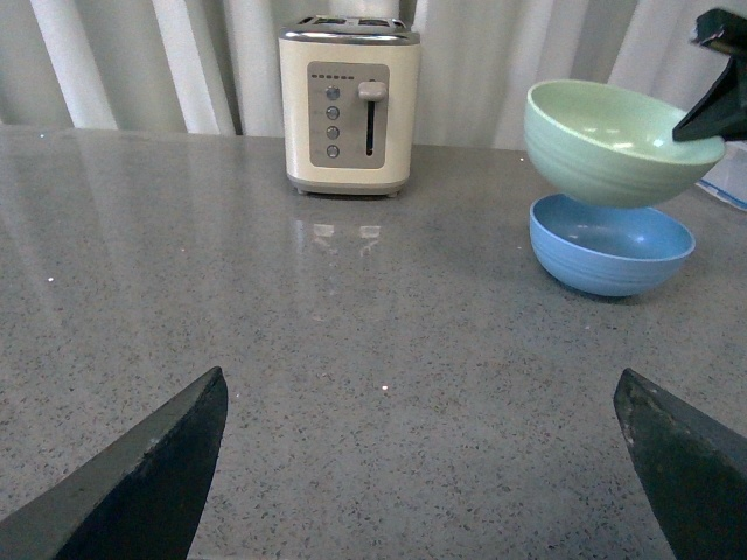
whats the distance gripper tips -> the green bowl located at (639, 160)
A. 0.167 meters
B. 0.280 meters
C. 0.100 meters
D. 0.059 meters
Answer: B
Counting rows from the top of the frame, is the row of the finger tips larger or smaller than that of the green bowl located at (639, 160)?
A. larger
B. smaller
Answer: A
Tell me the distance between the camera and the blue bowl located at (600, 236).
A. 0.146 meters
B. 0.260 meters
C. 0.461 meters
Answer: C
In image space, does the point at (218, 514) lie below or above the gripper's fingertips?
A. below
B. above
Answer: A
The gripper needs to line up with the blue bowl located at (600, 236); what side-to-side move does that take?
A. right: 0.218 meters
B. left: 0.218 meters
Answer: A
